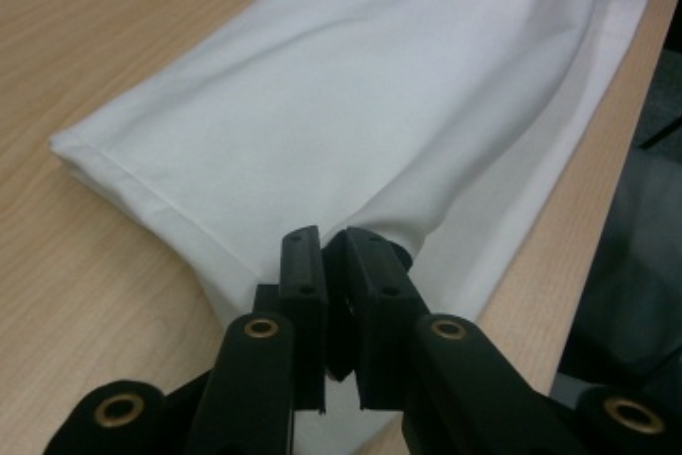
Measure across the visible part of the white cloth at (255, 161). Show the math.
Physical span ≈ 22.8 cm
Edges: (65, 161), (565, 161)
Span in pixels = 565 - 65 = 500 px
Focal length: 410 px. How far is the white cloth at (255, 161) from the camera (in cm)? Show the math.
Distance = focal length × physical span / span in pixels = 410 × 22.8 / 500 = 18.7 cm
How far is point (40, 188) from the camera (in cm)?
18.6
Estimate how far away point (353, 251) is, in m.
0.094
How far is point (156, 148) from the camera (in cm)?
18.5
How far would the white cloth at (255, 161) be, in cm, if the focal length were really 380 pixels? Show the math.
Distance = focal length × physical span / span in pixels = 380 × 22.8 / 500 = 17.3 cm
